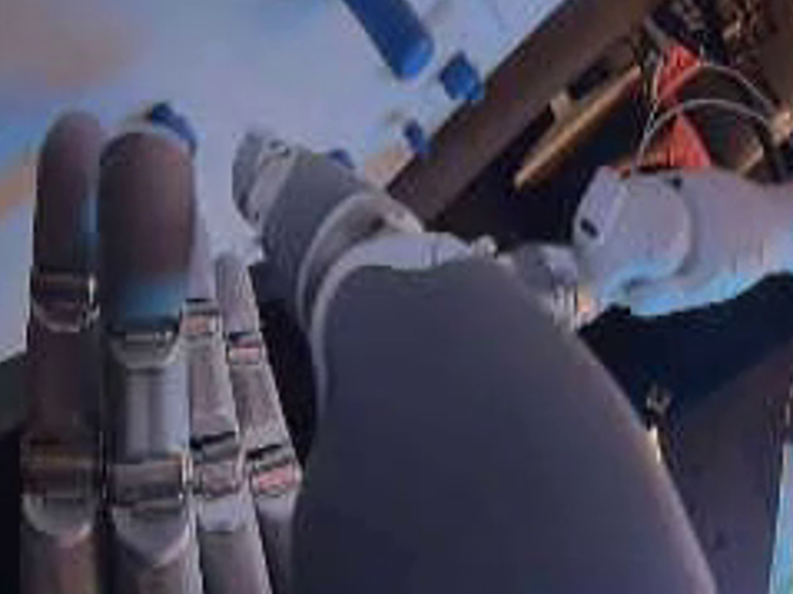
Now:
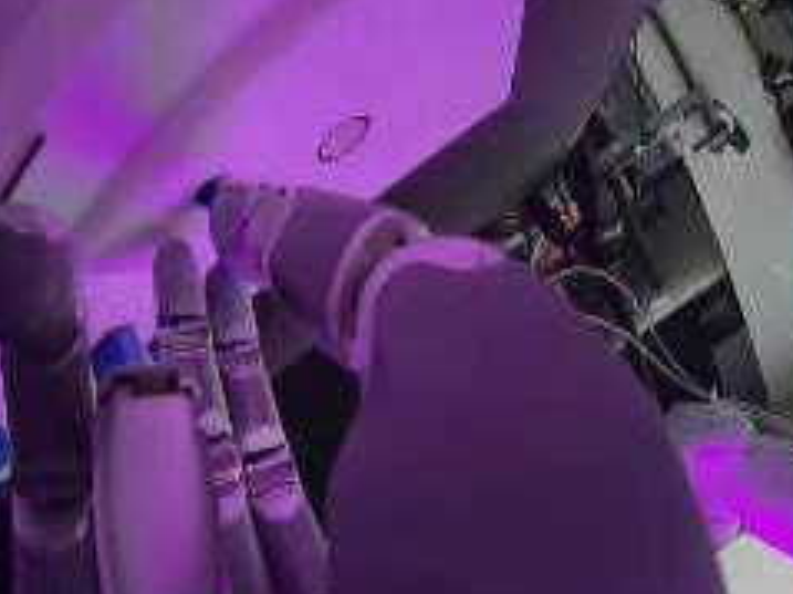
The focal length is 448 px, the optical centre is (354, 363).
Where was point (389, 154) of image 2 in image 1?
out of view
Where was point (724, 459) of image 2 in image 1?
out of view
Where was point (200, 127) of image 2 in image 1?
out of view
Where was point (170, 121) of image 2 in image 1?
out of view
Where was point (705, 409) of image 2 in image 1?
out of view
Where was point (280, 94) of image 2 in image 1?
out of view
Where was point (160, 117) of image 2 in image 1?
out of view
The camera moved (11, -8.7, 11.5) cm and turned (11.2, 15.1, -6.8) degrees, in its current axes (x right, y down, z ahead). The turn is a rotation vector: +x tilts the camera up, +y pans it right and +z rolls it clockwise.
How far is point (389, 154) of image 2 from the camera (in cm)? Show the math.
Same point in image 1: out of view, so can't triangulate
Estimated depth ≈ 20.5 cm
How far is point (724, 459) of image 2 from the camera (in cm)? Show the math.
Same point in image 1: out of view, so can't triangulate
Estimated depth ≈ 35.8 cm
